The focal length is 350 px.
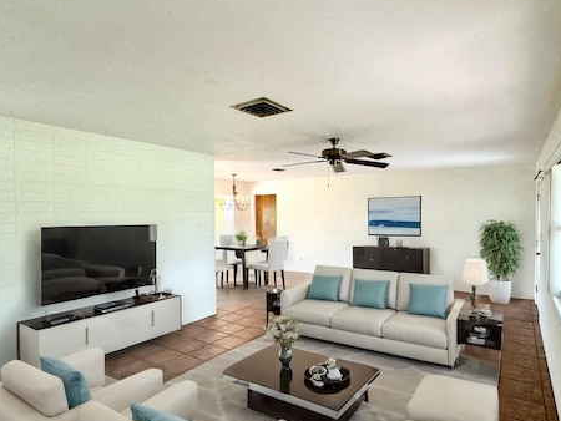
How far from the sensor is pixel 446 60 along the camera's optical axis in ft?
6.61

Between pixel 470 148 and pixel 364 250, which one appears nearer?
pixel 470 148

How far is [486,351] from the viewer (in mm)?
3898

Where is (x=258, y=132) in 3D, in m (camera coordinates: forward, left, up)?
(3.96, 0.22, 0.86)

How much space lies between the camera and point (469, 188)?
6.72 m

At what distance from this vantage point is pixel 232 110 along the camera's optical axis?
10.3 feet

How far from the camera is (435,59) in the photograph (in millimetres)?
2004

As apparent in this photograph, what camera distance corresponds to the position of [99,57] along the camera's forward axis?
220 cm

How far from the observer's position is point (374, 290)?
4294 millimetres

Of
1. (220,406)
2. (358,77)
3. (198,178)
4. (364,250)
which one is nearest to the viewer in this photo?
(358,77)

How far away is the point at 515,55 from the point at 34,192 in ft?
14.6

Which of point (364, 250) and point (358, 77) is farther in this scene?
point (364, 250)

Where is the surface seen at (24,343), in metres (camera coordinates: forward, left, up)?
(3.65, 2.48, -1.31)

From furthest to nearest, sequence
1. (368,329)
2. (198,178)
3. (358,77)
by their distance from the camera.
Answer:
1. (198,178)
2. (368,329)
3. (358,77)

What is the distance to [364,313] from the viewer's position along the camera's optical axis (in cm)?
413

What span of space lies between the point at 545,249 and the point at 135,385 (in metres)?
4.42

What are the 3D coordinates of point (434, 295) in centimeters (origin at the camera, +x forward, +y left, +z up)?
(390, -181, -100)

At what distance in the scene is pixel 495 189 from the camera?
6.44 metres

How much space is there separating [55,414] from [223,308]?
14.2 ft

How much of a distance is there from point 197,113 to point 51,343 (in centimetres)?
263

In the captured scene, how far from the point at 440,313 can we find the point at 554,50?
288 cm

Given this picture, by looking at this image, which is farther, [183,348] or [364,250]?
[364,250]

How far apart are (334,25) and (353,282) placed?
3613mm
